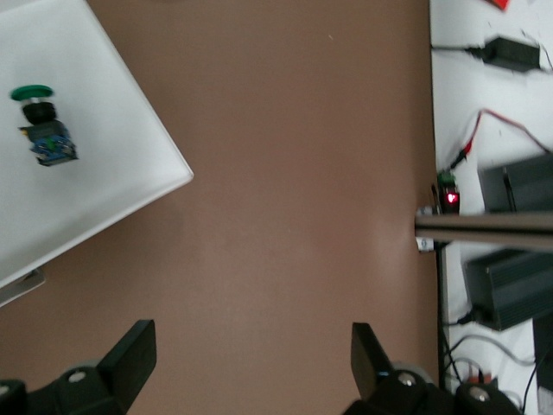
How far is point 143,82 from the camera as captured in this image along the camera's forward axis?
0.458m

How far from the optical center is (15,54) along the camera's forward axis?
0.364m

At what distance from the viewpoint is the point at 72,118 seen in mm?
379

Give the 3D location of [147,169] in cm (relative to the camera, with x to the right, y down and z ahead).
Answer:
(-15.8, -4.7, 40.1)

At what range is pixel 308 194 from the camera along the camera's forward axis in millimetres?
528

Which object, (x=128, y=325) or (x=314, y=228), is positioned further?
(x=314, y=228)

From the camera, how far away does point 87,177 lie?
15.01 inches

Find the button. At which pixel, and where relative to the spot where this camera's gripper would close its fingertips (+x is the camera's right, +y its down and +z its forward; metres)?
[41, 125], offset (-0.230, -0.144, 0.172)

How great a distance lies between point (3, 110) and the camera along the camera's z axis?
359 mm

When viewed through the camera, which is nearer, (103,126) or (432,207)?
(103,126)

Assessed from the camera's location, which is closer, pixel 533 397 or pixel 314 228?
pixel 314 228

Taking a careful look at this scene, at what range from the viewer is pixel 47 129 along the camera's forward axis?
1.104 feet

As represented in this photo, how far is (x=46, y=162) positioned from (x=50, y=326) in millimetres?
221

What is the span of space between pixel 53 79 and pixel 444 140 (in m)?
0.599

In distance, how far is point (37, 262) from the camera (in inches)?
11.83

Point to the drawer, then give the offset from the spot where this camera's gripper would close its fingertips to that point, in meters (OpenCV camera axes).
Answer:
(104, 199), offset (-0.191, -0.071, 0.220)

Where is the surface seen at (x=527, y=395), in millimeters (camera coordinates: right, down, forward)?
(478, 359, 638)

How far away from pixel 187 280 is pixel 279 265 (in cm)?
13.7

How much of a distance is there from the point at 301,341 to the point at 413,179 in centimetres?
33.2
